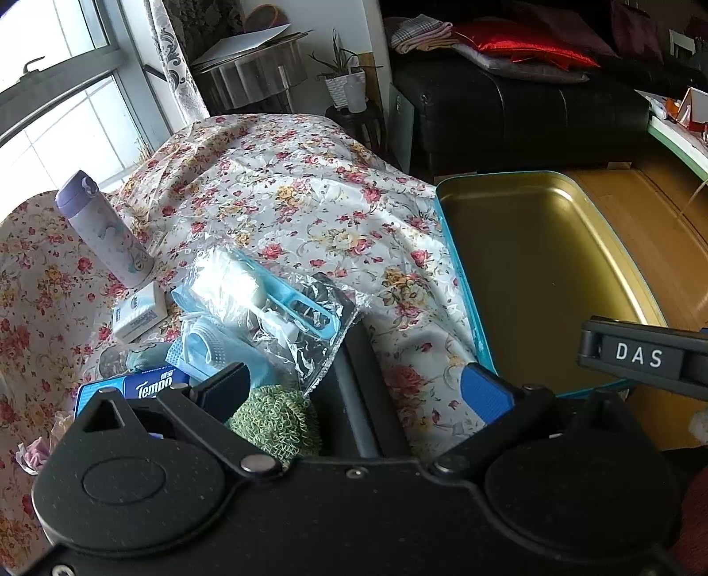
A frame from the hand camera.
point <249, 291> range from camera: 22.9 cm
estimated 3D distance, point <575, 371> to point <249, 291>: 27.6 cm
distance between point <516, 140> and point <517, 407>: 102.5 cm
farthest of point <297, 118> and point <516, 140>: Point <516, 140>
